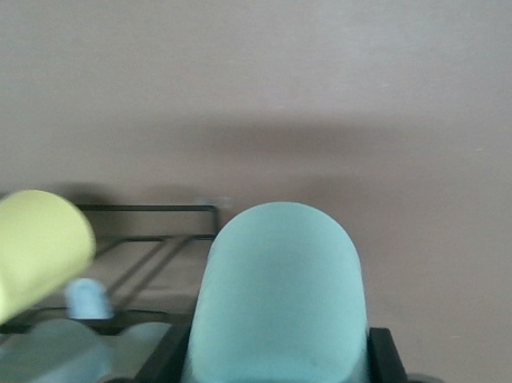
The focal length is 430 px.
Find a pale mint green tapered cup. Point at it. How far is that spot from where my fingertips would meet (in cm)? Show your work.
Where the fingertips would meet: pixel (282, 347), depth ≈ 16.4 cm
Pale mint green tapered cup: pixel (275, 381), depth ≈ 11.8 cm
Forward = object depth - fingertip depth = 11.8 - 16.4 = -4.6 cm
Right of the fingertips ≈ 0.1 cm
Down from the fingertips ≈ -0.7 cm
Straight-line distance = sqrt(forward^2 + right^2 + down^2) = sqrt((-4.6)^2 + 0.1^2 + (-0.7)^2) = 4.7 cm
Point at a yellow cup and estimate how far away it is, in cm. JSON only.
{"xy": [29, 243], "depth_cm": 27.1}
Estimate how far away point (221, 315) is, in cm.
14.3
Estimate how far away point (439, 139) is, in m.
0.37
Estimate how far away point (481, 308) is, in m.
0.41
